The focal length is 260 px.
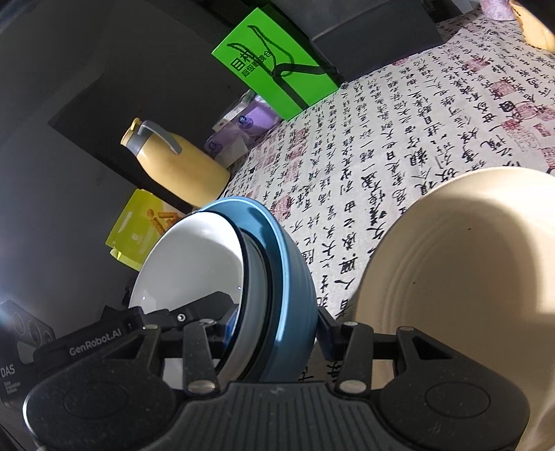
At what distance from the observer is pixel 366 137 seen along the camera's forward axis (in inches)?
13.63

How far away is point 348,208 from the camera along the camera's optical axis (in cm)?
30.4

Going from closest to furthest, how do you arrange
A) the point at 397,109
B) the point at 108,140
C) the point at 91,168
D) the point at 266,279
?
1. the point at 266,279
2. the point at 397,109
3. the point at 91,168
4. the point at 108,140

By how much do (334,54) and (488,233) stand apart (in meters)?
0.511

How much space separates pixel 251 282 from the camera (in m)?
0.111

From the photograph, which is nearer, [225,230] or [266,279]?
[266,279]

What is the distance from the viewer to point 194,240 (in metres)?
0.166

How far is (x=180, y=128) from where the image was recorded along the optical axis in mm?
2818

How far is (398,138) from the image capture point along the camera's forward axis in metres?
0.294

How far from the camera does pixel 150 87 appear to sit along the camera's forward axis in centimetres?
235.0

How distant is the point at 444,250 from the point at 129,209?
0.701 m

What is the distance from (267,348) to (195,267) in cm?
9.4

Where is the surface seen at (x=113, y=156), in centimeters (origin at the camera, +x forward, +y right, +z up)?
(249.6, -198.2, 113.7)

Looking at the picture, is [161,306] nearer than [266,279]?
No

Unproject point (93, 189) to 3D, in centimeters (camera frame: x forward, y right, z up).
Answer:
(224.1, -203.0, 67.5)

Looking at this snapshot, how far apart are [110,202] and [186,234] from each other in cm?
289.1

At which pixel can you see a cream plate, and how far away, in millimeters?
(468, 278), 154 millimeters

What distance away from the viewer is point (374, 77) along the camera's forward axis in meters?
0.421
